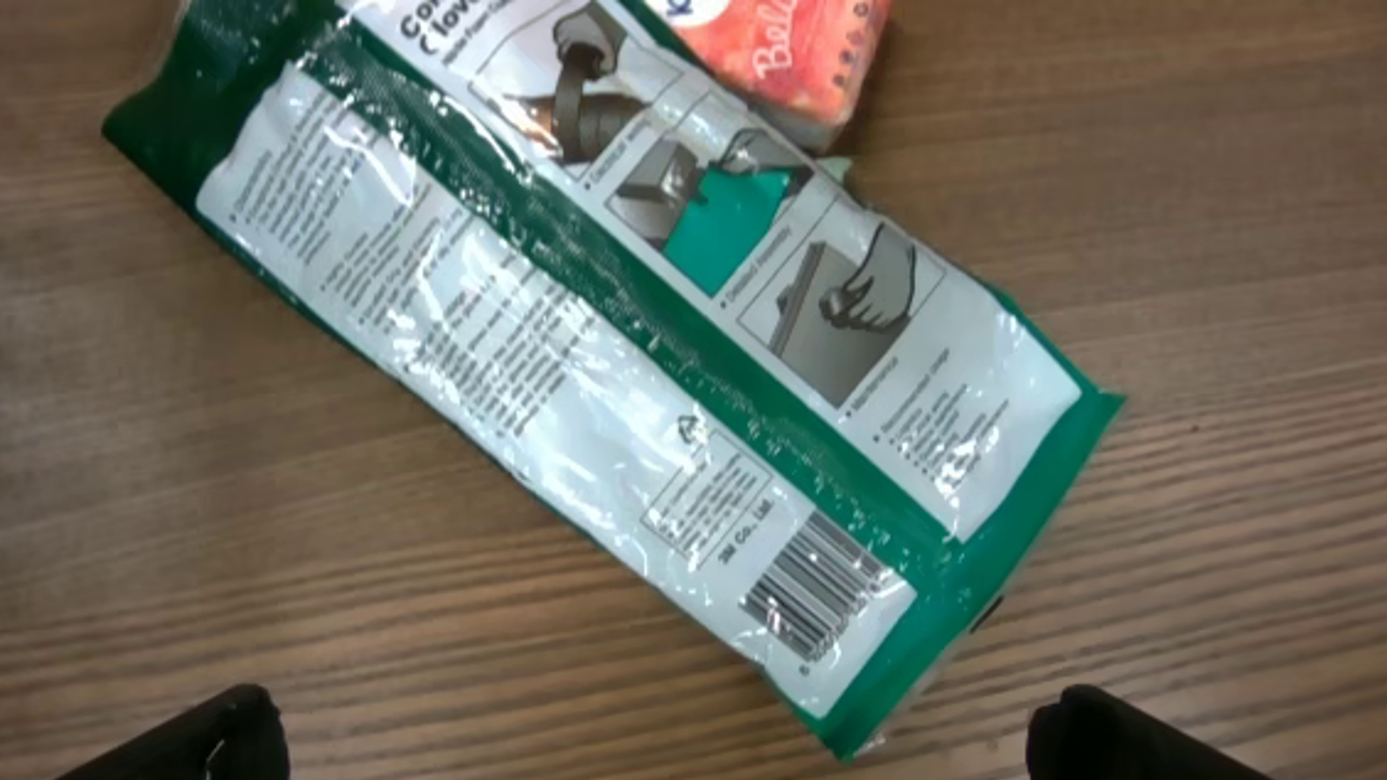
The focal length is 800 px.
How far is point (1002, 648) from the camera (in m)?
0.274
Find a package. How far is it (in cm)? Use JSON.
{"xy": [793, 414], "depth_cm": 22.4}
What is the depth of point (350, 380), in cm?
24.8
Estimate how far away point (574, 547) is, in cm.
25.5
